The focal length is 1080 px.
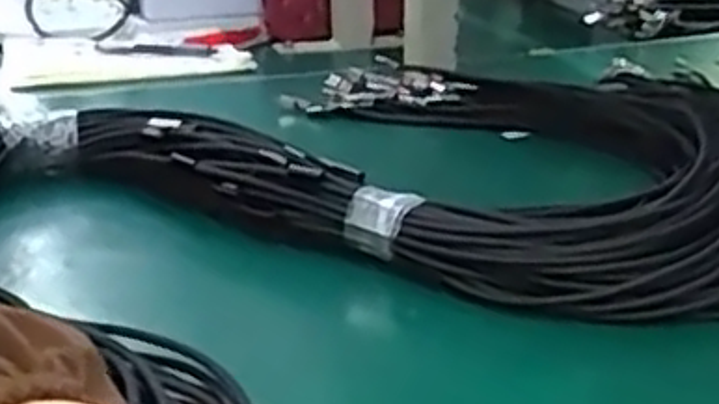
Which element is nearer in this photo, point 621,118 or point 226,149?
point 226,149

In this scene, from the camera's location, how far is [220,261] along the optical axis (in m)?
0.576

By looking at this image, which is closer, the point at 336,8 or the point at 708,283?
the point at 708,283

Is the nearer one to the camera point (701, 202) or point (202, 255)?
point (701, 202)

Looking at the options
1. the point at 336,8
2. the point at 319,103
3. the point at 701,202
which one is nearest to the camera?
the point at 701,202

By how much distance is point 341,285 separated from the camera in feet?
1.740

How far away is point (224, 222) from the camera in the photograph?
0.573m

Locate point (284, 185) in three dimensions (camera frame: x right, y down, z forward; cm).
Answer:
(-3.8, -0.8, 54.4)

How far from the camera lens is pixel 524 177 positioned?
2.397ft

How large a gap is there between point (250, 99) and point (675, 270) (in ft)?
1.343

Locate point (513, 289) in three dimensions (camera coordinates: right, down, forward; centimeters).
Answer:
(7.0, 4.0, 48.9)

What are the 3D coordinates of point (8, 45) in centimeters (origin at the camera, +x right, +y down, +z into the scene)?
(-29.7, -13.2, 92.6)

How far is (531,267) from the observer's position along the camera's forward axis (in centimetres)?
48.7

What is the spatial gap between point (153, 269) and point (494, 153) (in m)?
0.256

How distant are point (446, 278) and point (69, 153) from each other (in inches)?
10.00

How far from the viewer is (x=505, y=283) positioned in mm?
491

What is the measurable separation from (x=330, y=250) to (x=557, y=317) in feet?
0.392

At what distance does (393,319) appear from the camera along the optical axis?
0.517 meters

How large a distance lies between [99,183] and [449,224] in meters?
0.224

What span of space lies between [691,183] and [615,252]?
2.71 inches

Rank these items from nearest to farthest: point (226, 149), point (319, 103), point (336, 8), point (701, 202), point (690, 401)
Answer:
1. point (690, 401)
2. point (701, 202)
3. point (226, 149)
4. point (319, 103)
5. point (336, 8)

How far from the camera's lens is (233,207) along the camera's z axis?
56.6cm

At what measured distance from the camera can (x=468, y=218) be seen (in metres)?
0.505
